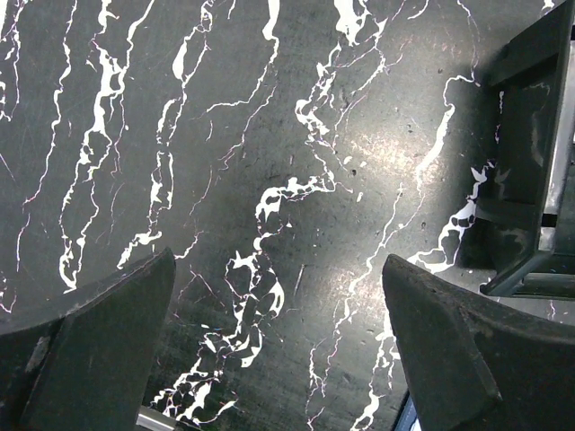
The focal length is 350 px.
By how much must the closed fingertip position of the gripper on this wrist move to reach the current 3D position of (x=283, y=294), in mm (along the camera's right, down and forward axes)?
(4, 41, 127)

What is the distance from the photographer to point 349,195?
0.262 meters

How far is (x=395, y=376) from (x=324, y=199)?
5.89 inches

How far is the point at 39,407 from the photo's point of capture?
2.73 inches

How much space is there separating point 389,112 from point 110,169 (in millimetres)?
220

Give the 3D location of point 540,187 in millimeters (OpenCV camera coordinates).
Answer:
(134, -16, 180)

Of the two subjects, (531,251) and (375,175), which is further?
(375,175)

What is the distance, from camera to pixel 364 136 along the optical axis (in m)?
0.256

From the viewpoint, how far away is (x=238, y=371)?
28.9 centimetres

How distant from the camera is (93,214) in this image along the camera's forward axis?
0.288m

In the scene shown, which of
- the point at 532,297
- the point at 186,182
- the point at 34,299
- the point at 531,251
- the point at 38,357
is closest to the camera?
the point at 38,357

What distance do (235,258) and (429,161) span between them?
0.531 ft

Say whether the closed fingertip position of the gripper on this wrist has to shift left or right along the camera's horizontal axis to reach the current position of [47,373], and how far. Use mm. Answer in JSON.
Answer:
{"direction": "left", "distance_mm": 46}

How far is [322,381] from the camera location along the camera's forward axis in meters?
0.281

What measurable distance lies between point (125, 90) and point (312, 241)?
18.6 cm

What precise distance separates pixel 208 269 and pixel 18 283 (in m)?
0.174

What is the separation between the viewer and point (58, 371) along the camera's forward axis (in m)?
0.074

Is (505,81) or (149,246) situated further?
(149,246)

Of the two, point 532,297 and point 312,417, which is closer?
point 532,297

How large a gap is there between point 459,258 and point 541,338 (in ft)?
0.691

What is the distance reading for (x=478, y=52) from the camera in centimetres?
24.0

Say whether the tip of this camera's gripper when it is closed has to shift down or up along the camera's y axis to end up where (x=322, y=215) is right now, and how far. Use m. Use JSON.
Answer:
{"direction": "up", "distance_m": 0.020}

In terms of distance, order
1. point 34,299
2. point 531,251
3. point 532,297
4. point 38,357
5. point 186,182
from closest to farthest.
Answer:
point 38,357, point 531,251, point 532,297, point 186,182, point 34,299

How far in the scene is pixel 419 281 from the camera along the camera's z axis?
11.1cm

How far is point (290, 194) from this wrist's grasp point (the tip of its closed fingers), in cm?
12.3

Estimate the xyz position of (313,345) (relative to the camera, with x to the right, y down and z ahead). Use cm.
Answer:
(2.5, 10.1, 27.9)

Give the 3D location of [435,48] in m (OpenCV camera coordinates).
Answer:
(0.107, -0.118, 0.243)
